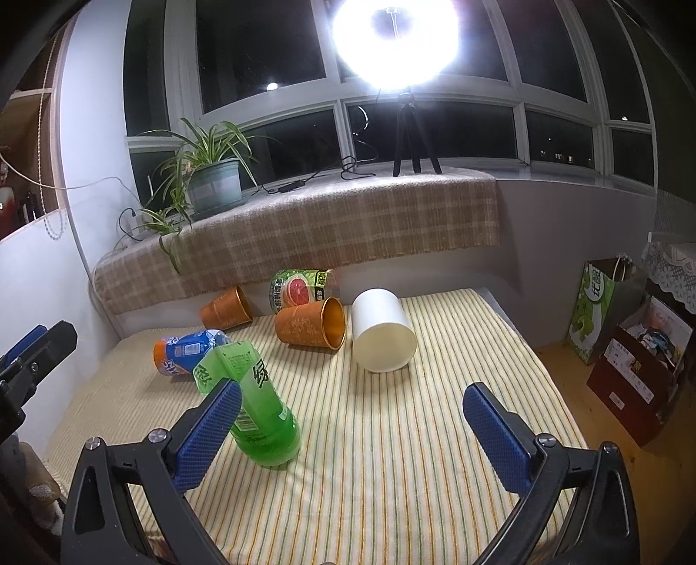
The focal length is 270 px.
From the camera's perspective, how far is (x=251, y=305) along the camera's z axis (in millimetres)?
500

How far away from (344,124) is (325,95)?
166 mm

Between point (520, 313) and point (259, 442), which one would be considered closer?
point (259, 442)

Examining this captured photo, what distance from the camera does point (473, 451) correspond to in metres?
0.205

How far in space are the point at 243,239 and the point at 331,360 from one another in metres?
0.262

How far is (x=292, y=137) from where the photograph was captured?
103.1 centimetres

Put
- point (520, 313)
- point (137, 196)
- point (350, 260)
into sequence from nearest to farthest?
point (350, 260) < point (520, 313) < point (137, 196)

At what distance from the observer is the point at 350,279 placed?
1.601ft

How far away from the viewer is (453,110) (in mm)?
962

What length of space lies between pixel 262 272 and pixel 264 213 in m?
0.111

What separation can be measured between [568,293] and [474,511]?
628 mm

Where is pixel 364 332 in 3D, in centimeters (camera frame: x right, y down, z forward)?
(1.8, 3.7, 29.3)

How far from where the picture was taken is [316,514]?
0.176 meters

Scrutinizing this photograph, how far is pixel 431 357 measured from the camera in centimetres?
33.2

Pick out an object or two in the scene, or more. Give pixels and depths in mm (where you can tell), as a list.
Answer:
- green tea bottle cup [256, 408]: 194 mm
- striped tablecloth [392, 435]: 243 mm
- grapefruit drink carton [300, 289]: 410 mm
- checked cloth [348, 230]: 441 mm
- ring light [393, 44]
- orange cup [309, 325]: 350 mm

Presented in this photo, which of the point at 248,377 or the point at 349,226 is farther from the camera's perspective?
the point at 349,226

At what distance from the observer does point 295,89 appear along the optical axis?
87.7 cm

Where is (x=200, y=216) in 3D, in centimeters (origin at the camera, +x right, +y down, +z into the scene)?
(-32.4, -17.9, 49.9)
